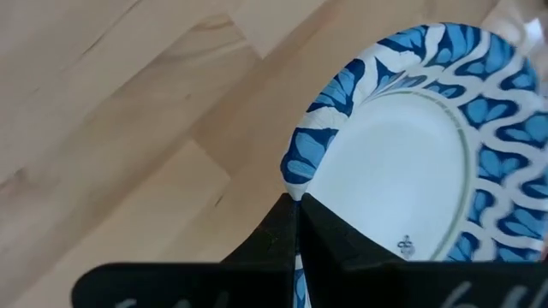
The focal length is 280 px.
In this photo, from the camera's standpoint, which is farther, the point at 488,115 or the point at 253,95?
the point at 253,95

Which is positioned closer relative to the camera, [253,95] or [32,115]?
[32,115]

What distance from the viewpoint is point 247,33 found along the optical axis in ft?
0.66

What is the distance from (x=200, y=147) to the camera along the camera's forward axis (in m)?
0.19

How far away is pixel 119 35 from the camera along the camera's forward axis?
0.541 feet

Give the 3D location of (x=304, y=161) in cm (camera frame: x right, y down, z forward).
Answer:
(1.1, 0.2, 9.7)

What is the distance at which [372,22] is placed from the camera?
25.0cm

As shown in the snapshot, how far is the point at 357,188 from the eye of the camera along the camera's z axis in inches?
6.06

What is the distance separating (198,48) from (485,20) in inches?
13.56

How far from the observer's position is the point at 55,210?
159 millimetres

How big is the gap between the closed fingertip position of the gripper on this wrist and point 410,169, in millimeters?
93

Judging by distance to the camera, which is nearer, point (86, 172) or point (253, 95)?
point (86, 172)

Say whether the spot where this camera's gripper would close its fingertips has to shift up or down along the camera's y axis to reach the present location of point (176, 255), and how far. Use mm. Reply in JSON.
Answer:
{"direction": "down", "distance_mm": 50}

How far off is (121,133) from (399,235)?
0.600ft

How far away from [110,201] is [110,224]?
0.01 m

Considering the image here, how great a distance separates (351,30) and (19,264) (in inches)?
11.13

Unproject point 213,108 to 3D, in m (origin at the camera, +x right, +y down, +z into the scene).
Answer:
(-0.041, -0.033, 0.194)

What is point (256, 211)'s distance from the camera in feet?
0.71

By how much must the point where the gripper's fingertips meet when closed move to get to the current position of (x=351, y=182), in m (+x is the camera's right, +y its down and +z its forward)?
(0.032, -0.004, 0.042)

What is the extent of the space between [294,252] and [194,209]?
144mm

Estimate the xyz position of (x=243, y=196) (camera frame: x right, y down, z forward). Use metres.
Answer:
(-0.022, 0.030, 0.209)

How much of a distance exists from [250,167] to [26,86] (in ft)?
0.45

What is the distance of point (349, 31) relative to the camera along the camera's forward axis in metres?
0.24

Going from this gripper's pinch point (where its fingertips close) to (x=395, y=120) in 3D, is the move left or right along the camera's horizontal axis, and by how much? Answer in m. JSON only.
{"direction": "right", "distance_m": 0.057}

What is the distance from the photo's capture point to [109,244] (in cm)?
17.2
